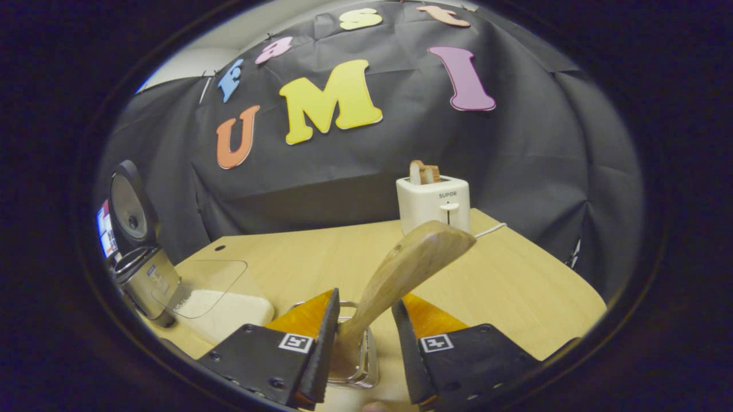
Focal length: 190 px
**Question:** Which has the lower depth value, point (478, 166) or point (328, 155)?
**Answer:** point (478, 166)

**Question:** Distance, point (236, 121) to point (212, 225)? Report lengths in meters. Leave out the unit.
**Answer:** 0.675

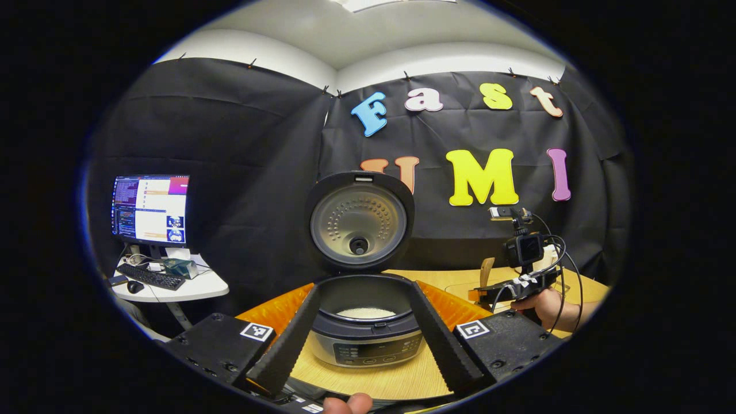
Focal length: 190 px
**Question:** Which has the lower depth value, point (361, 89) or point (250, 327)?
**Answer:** point (250, 327)

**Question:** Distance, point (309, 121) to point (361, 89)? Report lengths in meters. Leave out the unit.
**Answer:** 0.443

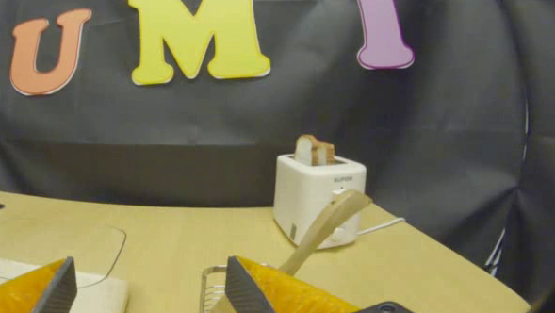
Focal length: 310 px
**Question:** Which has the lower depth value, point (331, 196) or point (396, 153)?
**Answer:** point (331, 196)

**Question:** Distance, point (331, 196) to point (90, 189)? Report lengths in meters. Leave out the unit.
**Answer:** 0.655

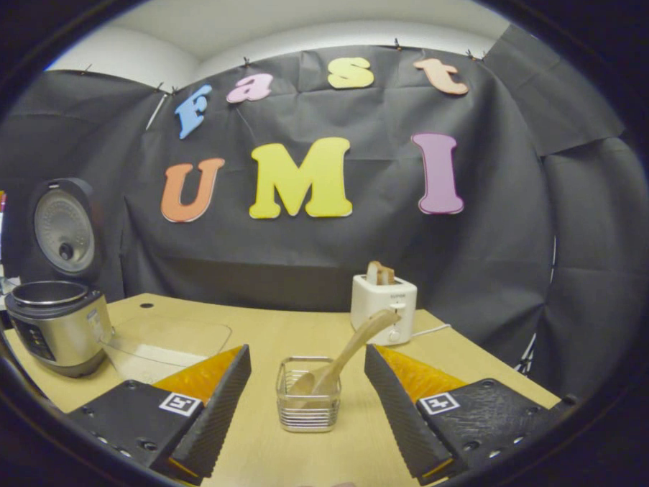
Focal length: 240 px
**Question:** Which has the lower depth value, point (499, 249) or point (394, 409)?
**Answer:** point (394, 409)

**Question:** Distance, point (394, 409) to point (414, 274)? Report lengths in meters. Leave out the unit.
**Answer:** 0.680

